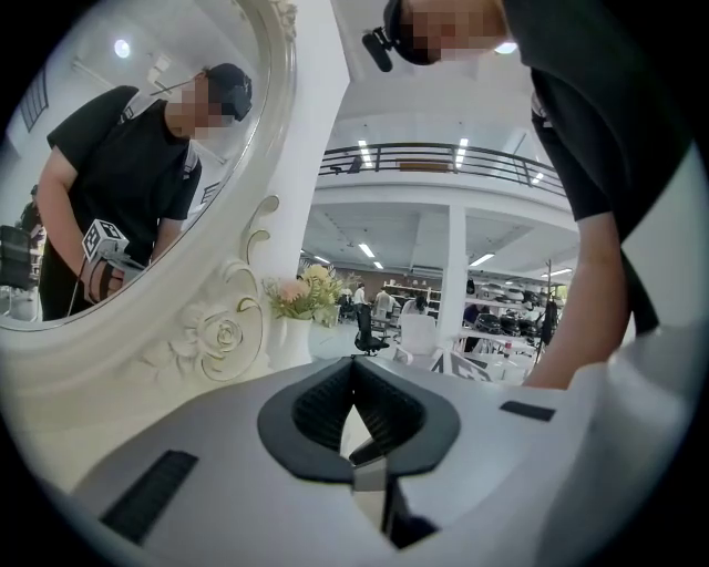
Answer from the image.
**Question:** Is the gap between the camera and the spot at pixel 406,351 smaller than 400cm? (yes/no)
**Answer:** yes

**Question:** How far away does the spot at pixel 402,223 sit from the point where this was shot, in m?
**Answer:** around 2.897m

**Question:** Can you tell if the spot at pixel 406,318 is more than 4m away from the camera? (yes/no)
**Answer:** no

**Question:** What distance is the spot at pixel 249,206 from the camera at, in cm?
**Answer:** around 20.7cm

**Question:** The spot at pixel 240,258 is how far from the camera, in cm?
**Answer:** around 21.9cm

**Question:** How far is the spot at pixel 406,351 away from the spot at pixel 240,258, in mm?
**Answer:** around 1547mm

